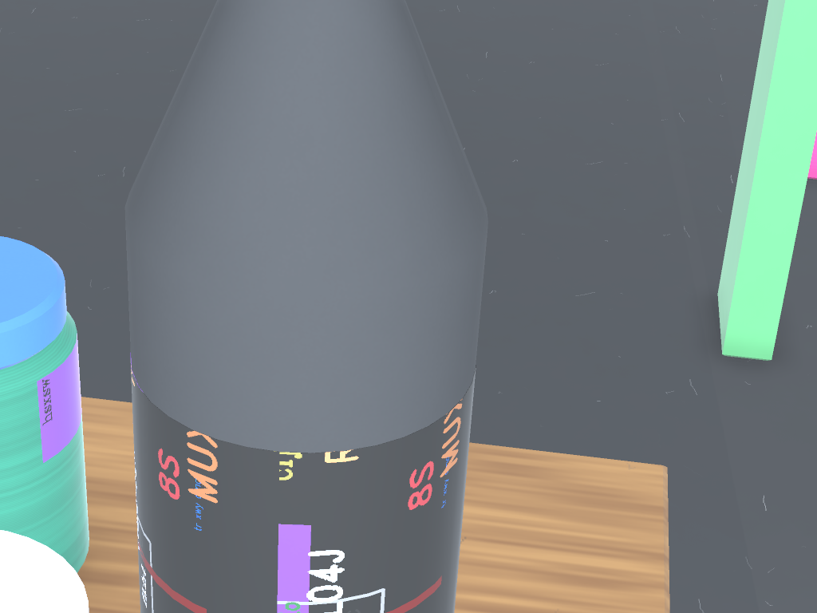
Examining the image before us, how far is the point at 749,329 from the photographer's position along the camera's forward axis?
1.799 meters

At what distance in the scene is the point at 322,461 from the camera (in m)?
0.328

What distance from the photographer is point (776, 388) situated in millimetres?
1772

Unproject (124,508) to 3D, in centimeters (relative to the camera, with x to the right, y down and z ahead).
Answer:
(-9.6, 6.8, 54.9)

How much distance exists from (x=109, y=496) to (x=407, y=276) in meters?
0.271

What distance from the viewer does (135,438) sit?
14.07 inches

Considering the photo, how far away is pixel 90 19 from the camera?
8.580 ft

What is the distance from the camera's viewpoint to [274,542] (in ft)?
1.110

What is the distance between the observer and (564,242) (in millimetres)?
2040

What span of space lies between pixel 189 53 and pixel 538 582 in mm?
2077

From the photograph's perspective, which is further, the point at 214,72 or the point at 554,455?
the point at 554,455

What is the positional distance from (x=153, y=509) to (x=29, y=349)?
0.395ft

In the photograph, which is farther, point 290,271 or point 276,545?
point 276,545

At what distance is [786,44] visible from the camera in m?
1.632

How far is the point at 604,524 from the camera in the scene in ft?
1.824

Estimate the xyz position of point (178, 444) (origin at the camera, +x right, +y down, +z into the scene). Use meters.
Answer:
(-0.048, 0.029, 0.337)

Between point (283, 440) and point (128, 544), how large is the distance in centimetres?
22.4

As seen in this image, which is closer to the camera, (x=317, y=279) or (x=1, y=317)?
(x=317, y=279)

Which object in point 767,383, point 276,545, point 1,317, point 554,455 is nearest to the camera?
point 276,545

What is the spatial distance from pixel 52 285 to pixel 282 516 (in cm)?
16.2

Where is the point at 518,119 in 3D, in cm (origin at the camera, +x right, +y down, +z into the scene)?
(16.0, -27.2, 236.3)

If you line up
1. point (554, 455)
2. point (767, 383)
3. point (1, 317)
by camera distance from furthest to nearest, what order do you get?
point (767, 383), point (554, 455), point (1, 317)

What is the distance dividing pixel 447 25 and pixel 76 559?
2245 millimetres
